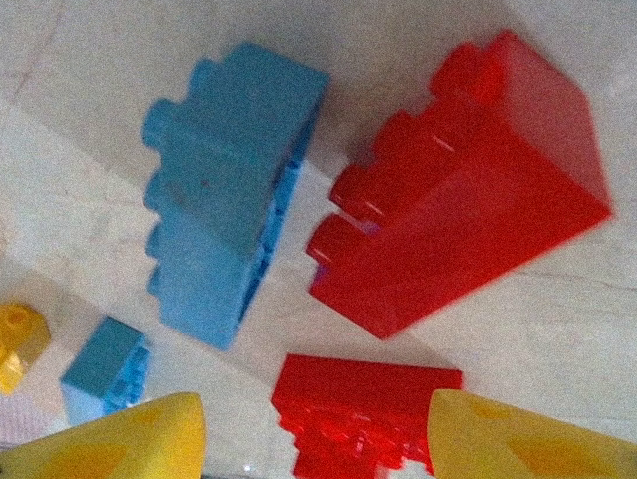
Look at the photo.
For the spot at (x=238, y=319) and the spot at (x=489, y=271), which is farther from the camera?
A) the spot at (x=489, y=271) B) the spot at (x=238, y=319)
B) the spot at (x=238, y=319)
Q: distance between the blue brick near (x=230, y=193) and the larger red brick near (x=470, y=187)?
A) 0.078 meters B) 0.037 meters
B) 0.037 meters
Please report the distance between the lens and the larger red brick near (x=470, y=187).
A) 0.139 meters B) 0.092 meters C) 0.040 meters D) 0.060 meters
D) 0.060 meters
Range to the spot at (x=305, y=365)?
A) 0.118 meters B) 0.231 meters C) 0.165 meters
C) 0.165 meters
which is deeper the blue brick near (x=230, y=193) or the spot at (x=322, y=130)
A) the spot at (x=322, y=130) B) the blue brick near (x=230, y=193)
A) the spot at (x=322, y=130)
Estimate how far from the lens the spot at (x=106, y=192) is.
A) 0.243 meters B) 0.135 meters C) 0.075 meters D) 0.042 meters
B) 0.135 meters
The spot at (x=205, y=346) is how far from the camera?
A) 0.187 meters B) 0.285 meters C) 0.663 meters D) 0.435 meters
A) 0.187 meters
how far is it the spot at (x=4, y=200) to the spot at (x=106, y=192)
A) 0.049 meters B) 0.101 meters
A) 0.049 meters
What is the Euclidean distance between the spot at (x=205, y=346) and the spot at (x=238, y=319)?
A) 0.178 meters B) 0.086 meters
B) 0.086 meters
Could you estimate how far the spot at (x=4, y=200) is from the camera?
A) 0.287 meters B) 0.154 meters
B) 0.154 meters
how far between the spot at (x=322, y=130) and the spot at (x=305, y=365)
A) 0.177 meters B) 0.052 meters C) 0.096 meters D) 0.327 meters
C) 0.096 meters
